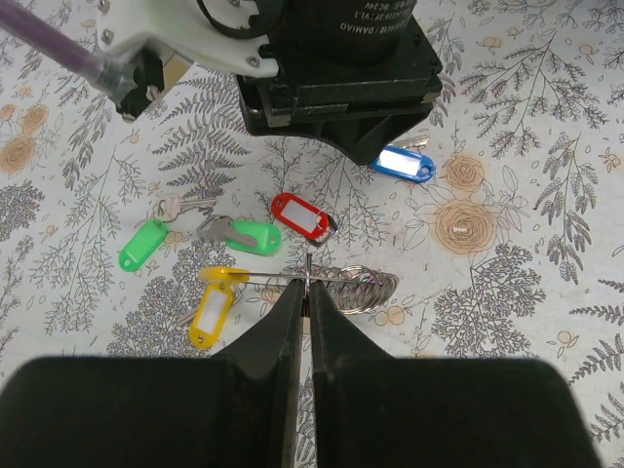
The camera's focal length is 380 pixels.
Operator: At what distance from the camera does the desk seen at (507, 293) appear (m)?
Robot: 0.243 meters or so.
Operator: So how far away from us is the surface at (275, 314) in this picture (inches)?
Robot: Close to 4.2 inches.
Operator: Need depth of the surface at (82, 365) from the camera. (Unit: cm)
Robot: The surface at (82, 365) sits about 3.4 centimeters away.
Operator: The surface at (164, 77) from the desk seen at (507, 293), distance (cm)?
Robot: I'd say 23.0 centimeters.
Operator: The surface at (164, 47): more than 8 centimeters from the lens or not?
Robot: yes
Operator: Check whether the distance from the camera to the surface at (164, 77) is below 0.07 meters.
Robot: no
